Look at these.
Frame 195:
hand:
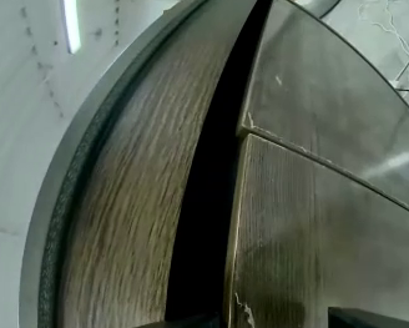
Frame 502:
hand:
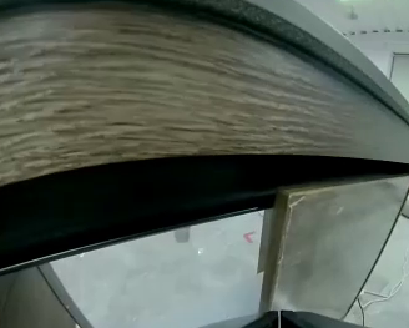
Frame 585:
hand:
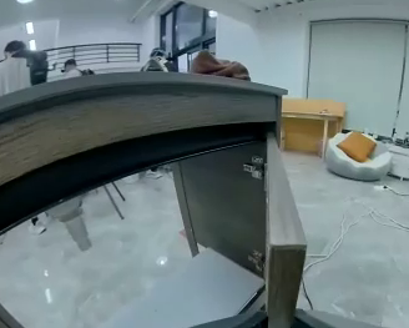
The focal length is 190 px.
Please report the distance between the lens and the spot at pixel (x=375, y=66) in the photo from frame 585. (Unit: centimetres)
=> It's 222.8 centimetres away.
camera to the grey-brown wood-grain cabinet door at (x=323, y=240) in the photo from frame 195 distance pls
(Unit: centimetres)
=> About 10.5 centimetres from the camera.
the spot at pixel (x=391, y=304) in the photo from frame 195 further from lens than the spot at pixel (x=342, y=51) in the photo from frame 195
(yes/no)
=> No
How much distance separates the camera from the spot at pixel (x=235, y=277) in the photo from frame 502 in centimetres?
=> Depth: 81.8 centimetres.
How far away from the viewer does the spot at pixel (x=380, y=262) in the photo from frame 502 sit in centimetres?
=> It's 72.4 centimetres away.
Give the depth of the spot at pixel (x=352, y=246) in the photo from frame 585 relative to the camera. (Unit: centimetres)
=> That's 79.9 centimetres.
